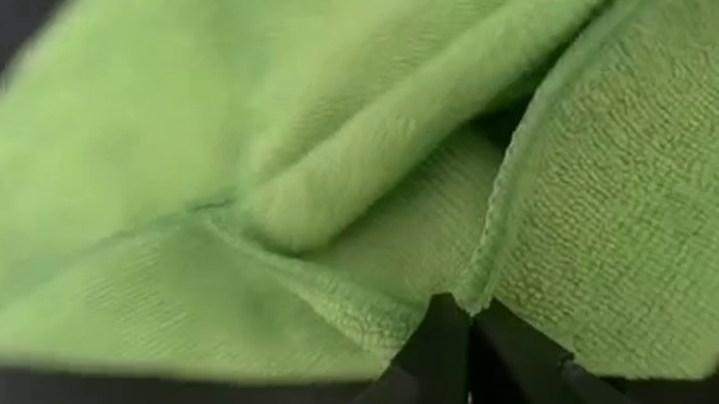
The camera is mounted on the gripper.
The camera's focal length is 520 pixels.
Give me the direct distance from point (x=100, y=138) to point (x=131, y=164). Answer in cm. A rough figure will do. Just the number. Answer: 2
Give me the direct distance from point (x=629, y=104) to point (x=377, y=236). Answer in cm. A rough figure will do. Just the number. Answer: 7
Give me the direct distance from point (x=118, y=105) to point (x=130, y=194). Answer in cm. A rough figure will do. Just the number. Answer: 3
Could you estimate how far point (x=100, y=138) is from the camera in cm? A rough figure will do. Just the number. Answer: 18
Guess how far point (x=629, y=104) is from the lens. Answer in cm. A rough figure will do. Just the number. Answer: 12
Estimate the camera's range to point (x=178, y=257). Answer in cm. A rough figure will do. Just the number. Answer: 15
